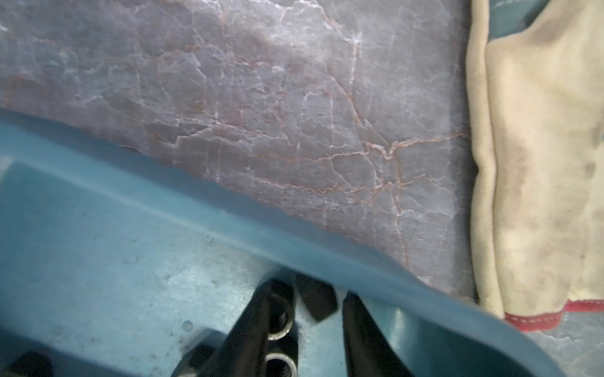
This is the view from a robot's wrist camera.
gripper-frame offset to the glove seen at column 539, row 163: 10.4 cm right, 5.4 cm up, 2.6 cm forward
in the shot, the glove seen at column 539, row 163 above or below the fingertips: above
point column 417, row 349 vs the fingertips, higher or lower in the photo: lower
